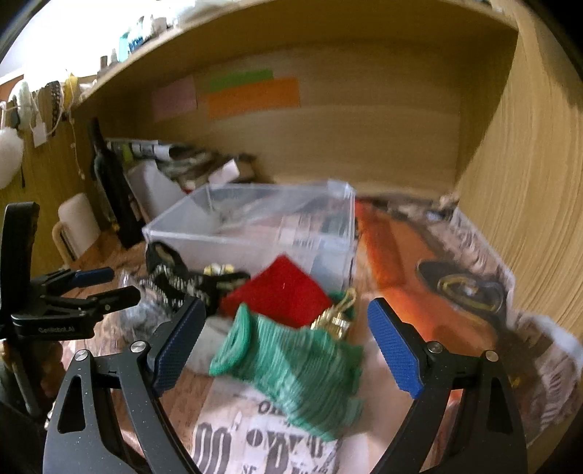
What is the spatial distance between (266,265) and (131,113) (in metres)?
0.601

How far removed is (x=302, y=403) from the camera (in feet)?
0.362

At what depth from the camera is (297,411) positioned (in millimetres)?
107

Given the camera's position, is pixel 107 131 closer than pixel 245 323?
No

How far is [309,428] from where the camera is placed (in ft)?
0.341

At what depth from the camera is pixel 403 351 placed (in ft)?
0.231

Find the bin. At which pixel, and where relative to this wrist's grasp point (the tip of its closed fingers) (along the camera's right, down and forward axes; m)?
(255, 226), offset (-0.054, -0.063, 0.261)

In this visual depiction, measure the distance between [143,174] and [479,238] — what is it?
616 mm

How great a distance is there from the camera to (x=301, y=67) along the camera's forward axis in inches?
12.83

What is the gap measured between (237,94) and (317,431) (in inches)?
20.60

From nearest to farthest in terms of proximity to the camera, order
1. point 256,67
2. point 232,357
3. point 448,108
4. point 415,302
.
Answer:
point 232,357 < point 415,302 < point 448,108 < point 256,67

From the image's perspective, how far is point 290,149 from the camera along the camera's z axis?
0.429 m

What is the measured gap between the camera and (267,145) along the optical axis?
437 mm

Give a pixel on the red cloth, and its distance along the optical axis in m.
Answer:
(281, 292), 0.186 m

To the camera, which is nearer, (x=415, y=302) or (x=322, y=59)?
(x=415, y=302)

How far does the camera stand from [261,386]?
0.132 m

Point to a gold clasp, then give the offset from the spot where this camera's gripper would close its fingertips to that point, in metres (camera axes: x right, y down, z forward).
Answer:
(337, 317), offset (0.041, 0.025, 0.042)

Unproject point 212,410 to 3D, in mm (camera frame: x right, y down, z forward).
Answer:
(-60, 138, 139)

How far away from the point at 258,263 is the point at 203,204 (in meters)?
0.202

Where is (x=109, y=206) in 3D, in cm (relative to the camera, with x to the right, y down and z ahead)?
(-34.9, -7.0, 34.1)
